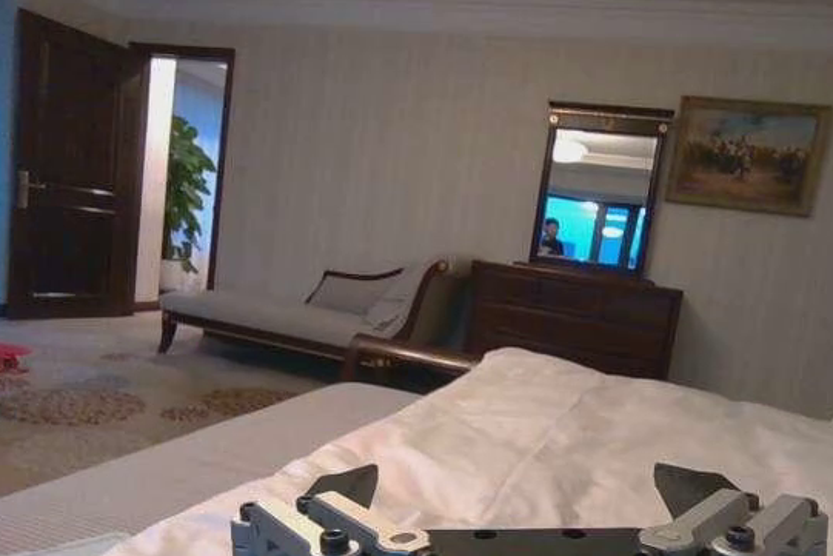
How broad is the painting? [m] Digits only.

0.78

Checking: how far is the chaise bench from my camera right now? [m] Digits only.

3.46

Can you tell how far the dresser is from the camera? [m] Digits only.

3.21

